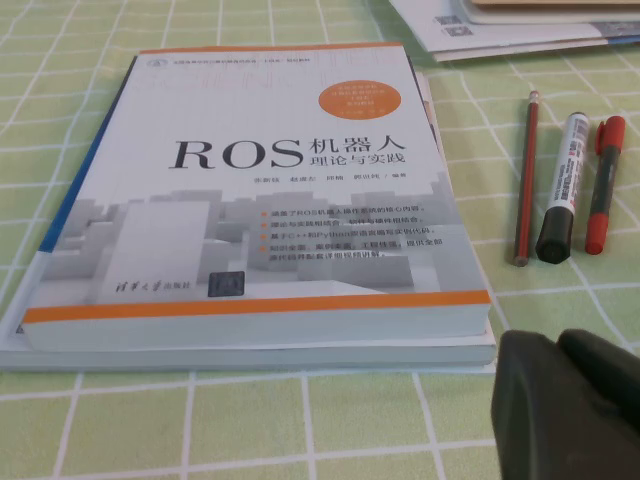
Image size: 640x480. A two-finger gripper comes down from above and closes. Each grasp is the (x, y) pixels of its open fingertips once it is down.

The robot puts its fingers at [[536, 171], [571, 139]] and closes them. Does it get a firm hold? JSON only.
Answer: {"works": false, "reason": "too_narrow"}

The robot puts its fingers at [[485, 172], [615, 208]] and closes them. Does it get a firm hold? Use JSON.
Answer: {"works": false, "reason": "blocked"}

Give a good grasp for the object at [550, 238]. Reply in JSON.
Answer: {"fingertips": [[501, 161], [605, 174]]}

